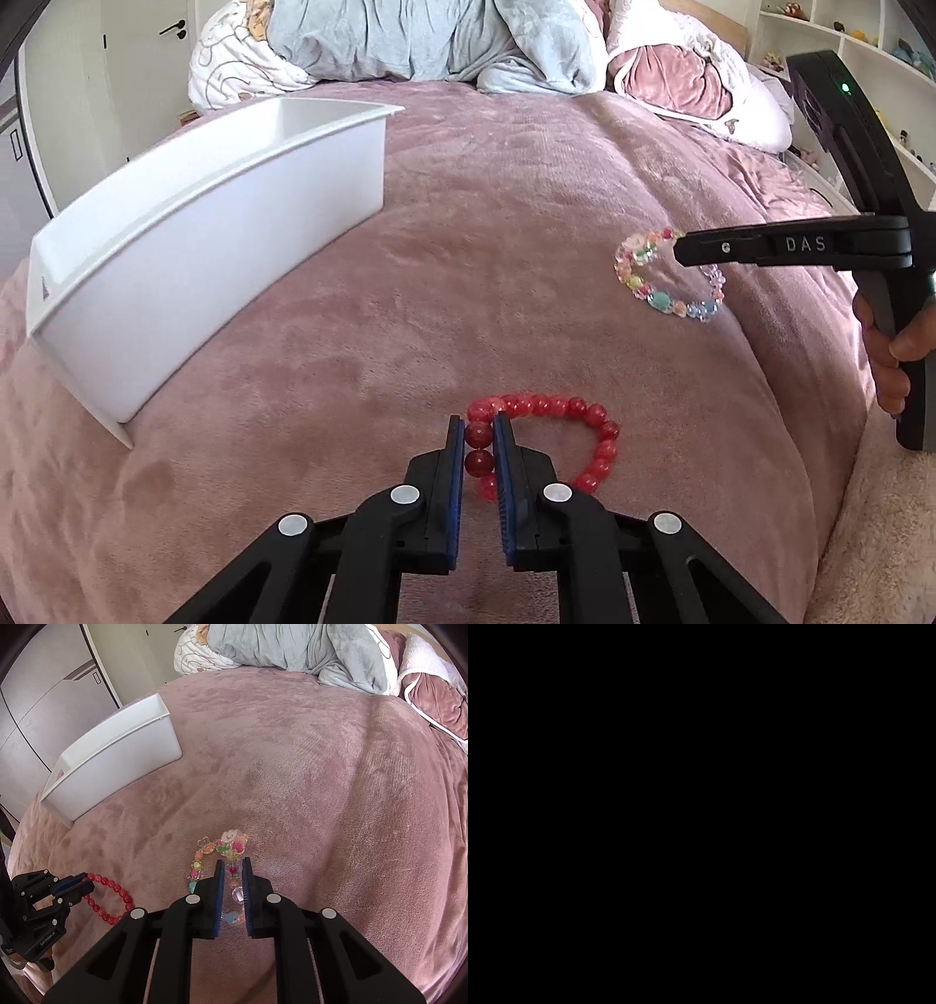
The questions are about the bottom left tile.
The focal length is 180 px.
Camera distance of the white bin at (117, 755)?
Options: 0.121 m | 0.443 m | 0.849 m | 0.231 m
0.231 m
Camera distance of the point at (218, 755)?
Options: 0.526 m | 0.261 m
0.261 m
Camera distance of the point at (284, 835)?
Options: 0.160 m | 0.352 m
0.160 m
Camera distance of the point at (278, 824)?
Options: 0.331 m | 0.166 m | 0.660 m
0.166 m
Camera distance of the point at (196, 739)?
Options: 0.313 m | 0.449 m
0.313 m
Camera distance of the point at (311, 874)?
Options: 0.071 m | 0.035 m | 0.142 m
0.142 m
